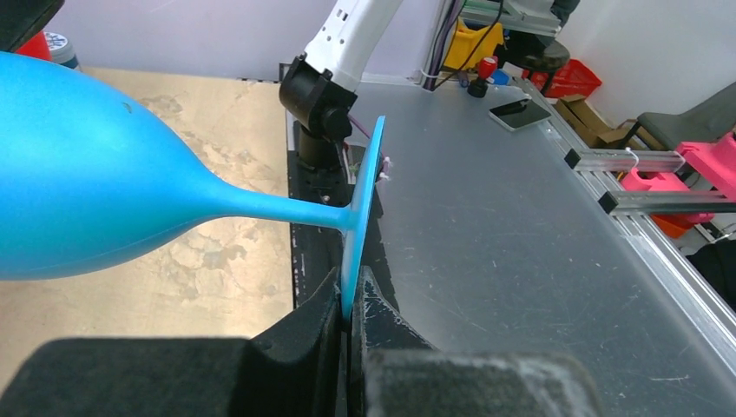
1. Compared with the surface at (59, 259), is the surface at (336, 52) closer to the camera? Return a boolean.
false
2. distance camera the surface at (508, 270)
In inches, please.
~19.1 inches
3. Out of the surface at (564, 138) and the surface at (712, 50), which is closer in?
the surface at (564, 138)
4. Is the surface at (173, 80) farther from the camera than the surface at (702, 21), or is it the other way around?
the surface at (702, 21)
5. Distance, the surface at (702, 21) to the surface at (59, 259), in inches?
~115.9 inches
